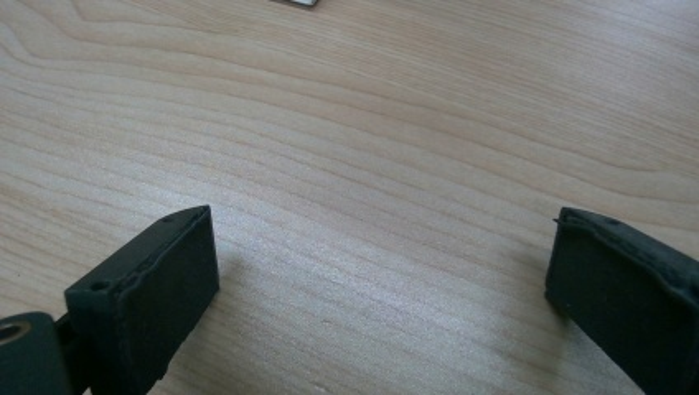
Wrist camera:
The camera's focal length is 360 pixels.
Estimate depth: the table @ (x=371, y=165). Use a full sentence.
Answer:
The range from the camera to the table @ (x=371, y=165) is 11.7 centimeters.
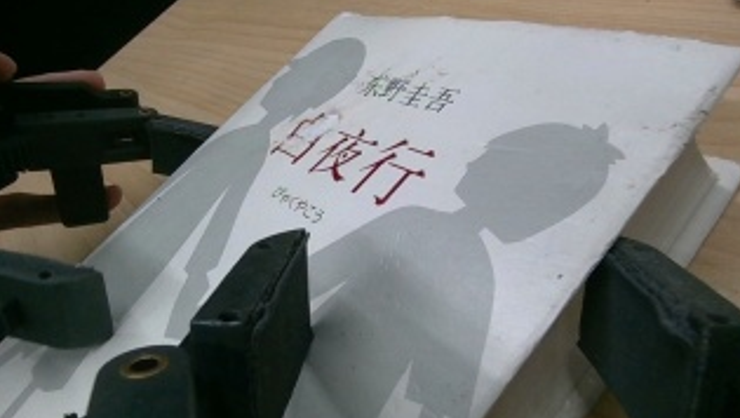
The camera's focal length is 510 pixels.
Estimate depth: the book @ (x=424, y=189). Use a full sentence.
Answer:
The range from the camera to the book @ (x=424, y=189) is 10.3 centimeters.
